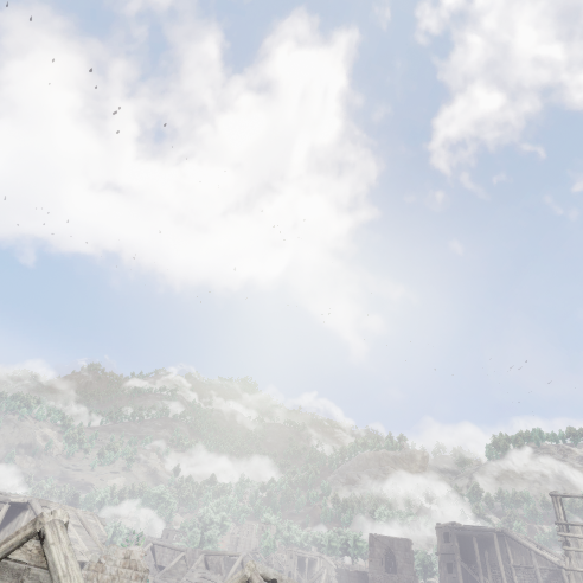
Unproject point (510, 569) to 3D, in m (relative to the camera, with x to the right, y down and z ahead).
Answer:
(22.69, 28.87, 44.93)

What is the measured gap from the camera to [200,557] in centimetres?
4480

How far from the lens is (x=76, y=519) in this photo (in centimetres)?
3303

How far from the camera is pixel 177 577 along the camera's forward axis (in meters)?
44.8

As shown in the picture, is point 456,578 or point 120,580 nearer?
point 120,580

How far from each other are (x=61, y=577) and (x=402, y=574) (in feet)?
209

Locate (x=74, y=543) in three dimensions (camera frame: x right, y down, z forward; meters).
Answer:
(-16.66, 18.72, 29.61)

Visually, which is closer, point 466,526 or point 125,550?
point 125,550

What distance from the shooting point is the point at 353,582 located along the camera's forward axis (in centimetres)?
5990

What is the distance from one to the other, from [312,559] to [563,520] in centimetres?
6968

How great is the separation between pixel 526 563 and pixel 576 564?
21.2 meters

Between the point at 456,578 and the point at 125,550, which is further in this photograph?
the point at 456,578

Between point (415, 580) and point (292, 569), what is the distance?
110 feet

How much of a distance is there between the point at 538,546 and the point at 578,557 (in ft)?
77.1

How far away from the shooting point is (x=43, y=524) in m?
7.50

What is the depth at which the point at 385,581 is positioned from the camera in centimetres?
5772

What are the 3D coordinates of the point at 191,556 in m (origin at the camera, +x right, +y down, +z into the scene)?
(-14.36, 36.07, 55.58)

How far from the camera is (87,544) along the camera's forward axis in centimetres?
3089

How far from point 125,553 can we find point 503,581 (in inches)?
1664

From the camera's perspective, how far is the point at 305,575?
81323mm

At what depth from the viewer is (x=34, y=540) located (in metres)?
7.27
